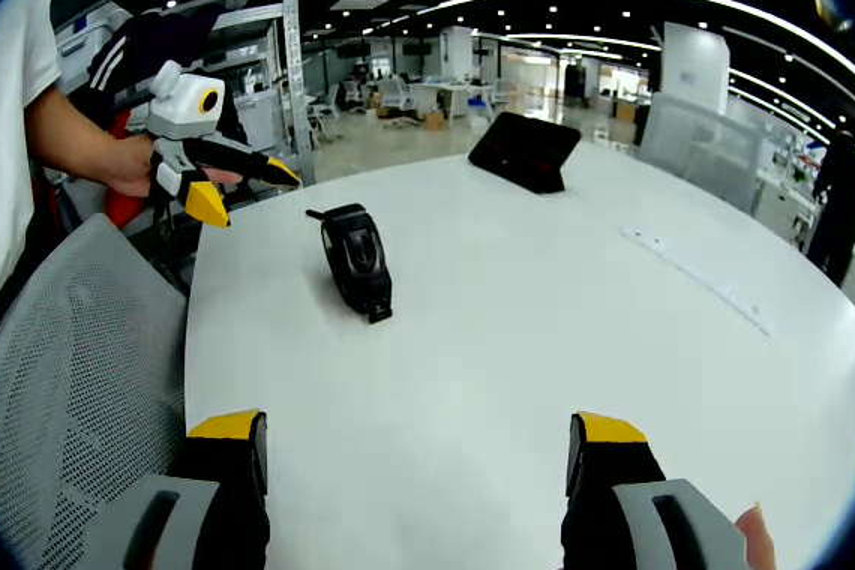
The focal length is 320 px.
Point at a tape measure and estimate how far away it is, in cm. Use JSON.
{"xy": [356, 257], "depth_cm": 27.3}
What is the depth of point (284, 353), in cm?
25.1
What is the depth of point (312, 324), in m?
0.280
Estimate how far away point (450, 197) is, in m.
0.505
